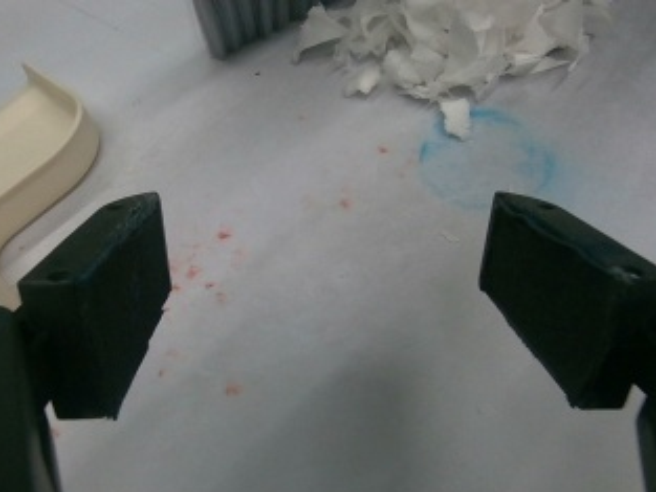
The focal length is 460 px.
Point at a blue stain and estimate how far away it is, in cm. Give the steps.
Pixel: (499, 162)
Endpoints: (420, 174), (541, 142)
Size in the image = sqrt((541 - 420)^2 + (174 - 142)^2) = 125 px
Physical size ≈ 4.5 cm
Depth = focal length * physical size / size in the image = 460 * 4.5 / 125 = 16.6 cm
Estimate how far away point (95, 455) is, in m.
0.130
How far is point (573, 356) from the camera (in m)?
0.081
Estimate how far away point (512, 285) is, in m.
0.097
